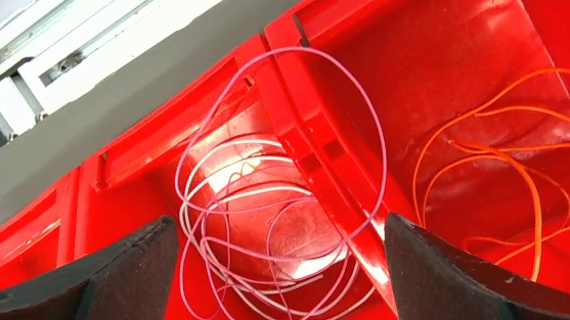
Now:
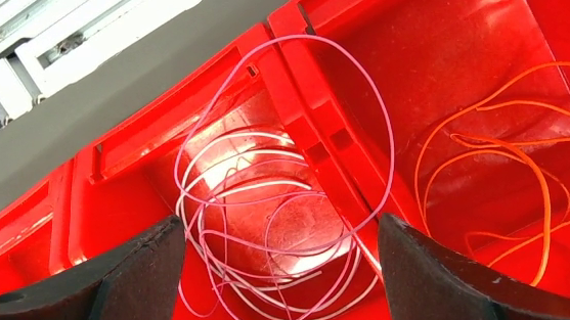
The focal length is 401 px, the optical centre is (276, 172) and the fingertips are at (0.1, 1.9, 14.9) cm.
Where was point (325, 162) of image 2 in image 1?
[318, 171]
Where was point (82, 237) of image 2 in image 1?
[87, 241]
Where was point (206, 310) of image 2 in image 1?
[208, 313]
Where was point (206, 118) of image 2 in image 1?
[207, 127]
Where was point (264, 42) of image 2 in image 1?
[260, 54]
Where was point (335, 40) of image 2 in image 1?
[328, 52]
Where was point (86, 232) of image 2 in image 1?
[91, 236]
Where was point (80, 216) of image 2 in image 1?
[86, 221]
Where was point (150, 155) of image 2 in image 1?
[154, 163]
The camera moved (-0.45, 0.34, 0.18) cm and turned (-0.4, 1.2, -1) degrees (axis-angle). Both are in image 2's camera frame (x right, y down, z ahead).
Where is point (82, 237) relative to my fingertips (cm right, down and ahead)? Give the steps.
In image 1: (87, 241)
Lens distortion: small
Without the rotation = (87, 241) rotated by (0.4, -1.2, 1) degrees = (76, 235)
Shift in x = 76 − 82 = -6 px, too small to triangulate
Estimated depth ≈ 17.0 cm
Right of the camera = (x − centre x) × depth ÷ focal length = (82 − 276) × 17.0 ÷ 401 = -8.2 cm
Down from the camera = (y − centre y) × depth ÷ focal length = (237 − 172) × 17.0 ÷ 401 = 2.8 cm
From the fingertips = (right, down, depth) − fingertips = (-8.2, 2.8, 17.0) − (0.1, 1.9, 14.9) = (-8.3, 0.9, 2.1) cm
Between the fingers? no
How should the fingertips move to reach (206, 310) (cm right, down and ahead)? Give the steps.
In image 1: (208, 313)
Lens distortion: small
Without the rotation = (208, 313) rotated by (0.4, -1.2, 1) degrees = (197, 309)
Shift in x = 197 − 206 = -9 px, too small to triangulate
Estimated depth ≈ 21.9 cm
Right of the camera = (x − centre x) × depth ÷ focal length = (206 − 276) × 21.9 ÷ 401 = -3.8 cm
Down from the camera = (y − centre y) × depth ÷ focal length = (310 − 172) × 21.9 ÷ 401 = 7.5 cm
From the fingertips = (right, down, depth) − fingertips = (-3.8, 7.5, 21.9) − (0.1, 1.9, 14.9) = (-3.9, 5.6, 7.0) cm
Between the fingers? no
